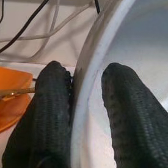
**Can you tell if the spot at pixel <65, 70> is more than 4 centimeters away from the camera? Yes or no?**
Yes

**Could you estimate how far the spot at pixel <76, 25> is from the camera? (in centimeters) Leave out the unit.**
55.2

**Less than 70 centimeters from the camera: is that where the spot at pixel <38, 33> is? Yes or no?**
Yes

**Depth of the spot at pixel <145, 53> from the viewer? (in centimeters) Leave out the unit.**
14.8

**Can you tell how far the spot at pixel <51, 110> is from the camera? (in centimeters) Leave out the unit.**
6.7

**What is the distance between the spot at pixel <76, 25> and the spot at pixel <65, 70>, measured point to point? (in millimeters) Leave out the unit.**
478

